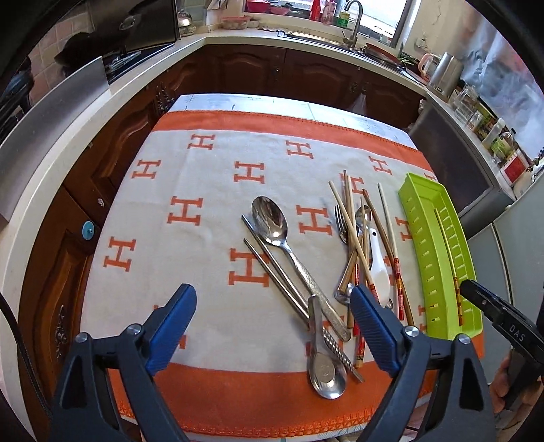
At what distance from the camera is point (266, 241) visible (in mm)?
258

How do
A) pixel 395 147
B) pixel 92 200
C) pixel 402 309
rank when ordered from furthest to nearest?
pixel 395 147
pixel 92 200
pixel 402 309

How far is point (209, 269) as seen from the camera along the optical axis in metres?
0.233

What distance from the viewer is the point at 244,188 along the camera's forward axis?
29.5 centimetres

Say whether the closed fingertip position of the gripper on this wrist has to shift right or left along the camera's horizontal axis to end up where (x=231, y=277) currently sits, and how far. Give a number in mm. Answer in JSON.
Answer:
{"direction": "left", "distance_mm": 44}

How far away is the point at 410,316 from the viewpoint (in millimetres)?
223

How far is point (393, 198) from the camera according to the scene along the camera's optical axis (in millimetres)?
332

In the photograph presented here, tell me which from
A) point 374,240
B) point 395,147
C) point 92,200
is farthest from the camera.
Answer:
point 395,147

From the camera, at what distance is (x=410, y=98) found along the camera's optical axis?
28.66 inches

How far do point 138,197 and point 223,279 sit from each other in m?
0.182

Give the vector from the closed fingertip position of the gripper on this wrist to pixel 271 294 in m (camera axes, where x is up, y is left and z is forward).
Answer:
(-0.037, -0.001, 0.098)

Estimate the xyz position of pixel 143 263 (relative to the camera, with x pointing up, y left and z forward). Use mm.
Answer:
(-40, 157, 222)

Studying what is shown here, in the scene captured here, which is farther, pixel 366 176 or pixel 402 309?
pixel 366 176

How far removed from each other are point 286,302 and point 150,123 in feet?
1.868

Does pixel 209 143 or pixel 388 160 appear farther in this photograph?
pixel 388 160

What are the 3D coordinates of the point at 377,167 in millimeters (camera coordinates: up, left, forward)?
(126, -214, 367)

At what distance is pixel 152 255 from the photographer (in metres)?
0.229

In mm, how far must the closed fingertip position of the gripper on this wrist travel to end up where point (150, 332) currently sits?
80

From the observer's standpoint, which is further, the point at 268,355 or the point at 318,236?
the point at 318,236

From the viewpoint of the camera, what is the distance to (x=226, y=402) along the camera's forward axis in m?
0.161

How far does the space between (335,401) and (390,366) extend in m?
0.185

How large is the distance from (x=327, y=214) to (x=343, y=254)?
0.063m

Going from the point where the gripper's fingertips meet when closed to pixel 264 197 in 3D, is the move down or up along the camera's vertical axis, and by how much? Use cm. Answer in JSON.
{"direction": "up", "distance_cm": 7.7}

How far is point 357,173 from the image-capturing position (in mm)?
347

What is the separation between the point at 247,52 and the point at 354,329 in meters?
1.001

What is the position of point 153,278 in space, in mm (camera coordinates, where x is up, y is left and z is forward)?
(-56, 138, 216)

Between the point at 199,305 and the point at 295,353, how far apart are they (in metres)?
0.117
